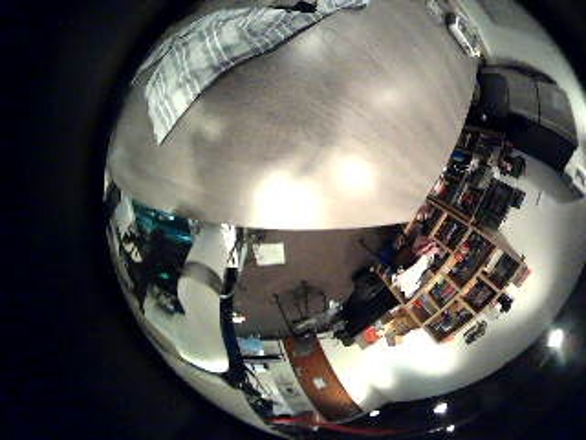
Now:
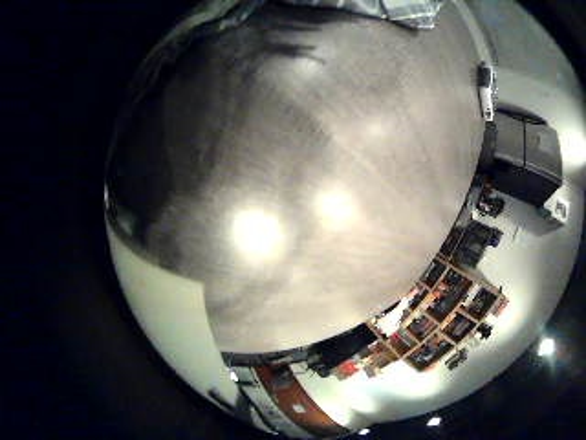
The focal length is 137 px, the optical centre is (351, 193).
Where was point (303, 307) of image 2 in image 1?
[292, 147]
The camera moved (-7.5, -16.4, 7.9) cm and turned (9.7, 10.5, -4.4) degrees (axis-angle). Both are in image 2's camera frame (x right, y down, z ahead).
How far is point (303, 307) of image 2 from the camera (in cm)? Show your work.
Match in image 1: (292, 147)
Lens distortion: too large to triangulate
Estimated depth ≈ 11.1 cm
